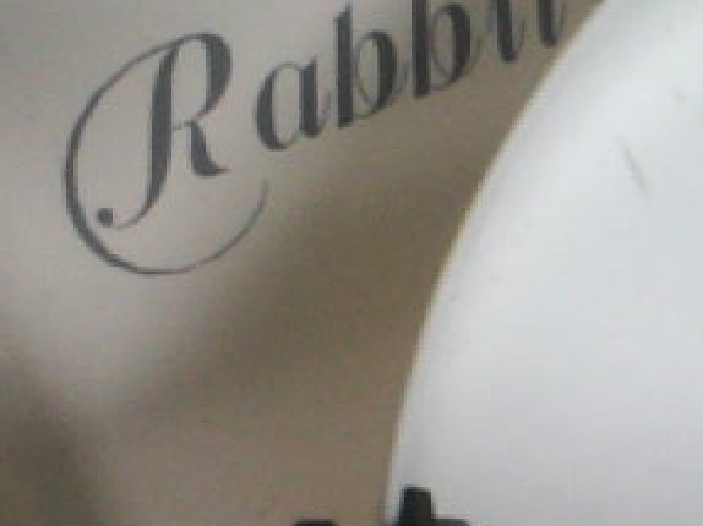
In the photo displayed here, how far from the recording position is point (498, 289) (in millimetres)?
153

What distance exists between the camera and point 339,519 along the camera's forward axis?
0.569 ft

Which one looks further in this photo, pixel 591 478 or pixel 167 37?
pixel 167 37

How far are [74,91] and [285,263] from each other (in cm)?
3.9

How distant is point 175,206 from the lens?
17.5cm

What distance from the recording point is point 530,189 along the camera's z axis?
155mm

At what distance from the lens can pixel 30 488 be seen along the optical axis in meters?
0.161

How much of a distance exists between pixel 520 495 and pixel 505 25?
0.077 meters

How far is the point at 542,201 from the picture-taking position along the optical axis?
0.155m

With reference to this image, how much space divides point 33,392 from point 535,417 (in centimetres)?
6.9

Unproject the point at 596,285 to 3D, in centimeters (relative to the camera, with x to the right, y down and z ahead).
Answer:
(3.2, 0.3, 15.9)

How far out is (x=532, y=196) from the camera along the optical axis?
0.507 feet

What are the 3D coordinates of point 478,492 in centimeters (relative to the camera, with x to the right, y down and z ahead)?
(1.6, 2.9, 15.1)

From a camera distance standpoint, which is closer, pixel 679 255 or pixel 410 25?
pixel 679 255

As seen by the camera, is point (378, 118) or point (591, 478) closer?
point (591, 478)

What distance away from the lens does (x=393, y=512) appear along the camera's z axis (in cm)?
13.3

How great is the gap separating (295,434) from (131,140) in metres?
0.049

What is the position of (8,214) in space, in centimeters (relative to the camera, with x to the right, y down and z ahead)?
(-4.8, -0.7, 16.9)

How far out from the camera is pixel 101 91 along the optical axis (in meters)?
0.175

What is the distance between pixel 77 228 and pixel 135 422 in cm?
2.9

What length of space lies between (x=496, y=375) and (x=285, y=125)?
53 millimetres
